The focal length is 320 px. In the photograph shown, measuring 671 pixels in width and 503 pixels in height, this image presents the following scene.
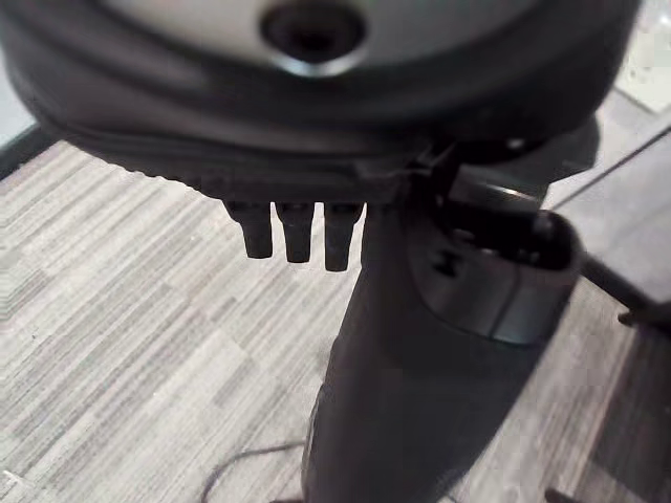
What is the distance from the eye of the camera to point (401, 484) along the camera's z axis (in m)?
0.09

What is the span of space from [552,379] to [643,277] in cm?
28.8

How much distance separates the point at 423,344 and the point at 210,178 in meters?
0.06

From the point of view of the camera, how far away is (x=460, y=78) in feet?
0.14

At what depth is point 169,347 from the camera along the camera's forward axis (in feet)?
1.90

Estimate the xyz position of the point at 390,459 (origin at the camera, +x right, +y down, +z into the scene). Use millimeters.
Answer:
(15, 53, 85)

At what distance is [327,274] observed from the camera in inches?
25.77

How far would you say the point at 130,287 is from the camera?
0.60m

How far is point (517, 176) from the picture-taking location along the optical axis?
2.17 inches

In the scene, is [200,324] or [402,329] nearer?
[402,329]

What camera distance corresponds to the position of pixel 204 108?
4.6 centimetres

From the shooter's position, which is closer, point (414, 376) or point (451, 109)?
point (451, 109)

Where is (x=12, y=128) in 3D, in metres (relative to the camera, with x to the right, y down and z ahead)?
(-0.636, -0.261, 0.609)

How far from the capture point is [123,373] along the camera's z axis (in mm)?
558

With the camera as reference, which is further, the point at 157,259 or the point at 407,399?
the point at 157,259

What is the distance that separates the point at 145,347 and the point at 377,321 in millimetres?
634

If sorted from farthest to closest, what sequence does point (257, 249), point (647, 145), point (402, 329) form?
point (647, 145) > point (257, 249) > point (402, 329)

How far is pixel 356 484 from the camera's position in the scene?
0.10 meters

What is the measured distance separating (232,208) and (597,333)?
0.84m

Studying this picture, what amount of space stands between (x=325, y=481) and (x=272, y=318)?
20.65 inches

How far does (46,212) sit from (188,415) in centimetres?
49.6

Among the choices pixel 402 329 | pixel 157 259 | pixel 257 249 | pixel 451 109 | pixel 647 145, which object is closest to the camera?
pixel 451 109

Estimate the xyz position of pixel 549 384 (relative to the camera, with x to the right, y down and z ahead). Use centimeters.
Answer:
(42.9, 24.6, 63.6)
